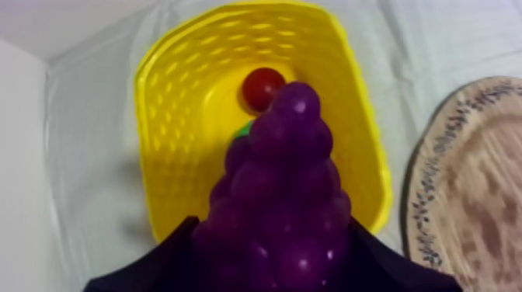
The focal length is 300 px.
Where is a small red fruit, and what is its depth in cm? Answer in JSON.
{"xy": [262, 88], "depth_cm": 31.0}
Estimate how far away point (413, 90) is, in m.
0.320
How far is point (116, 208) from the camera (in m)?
0.379
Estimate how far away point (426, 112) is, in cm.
31.3
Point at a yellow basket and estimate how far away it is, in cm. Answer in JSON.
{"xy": [179, 116], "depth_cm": 32.3}
